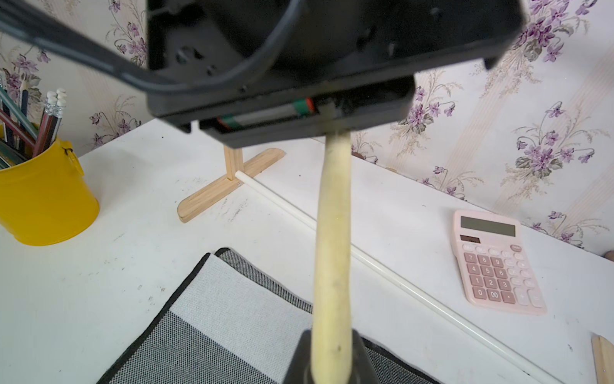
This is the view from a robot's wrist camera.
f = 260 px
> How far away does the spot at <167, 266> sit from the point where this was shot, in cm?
35.8
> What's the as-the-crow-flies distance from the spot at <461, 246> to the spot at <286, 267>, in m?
0.278
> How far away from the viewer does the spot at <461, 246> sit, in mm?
398
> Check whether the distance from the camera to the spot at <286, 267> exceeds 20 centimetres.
Yes.
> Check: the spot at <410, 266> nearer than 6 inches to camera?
No.
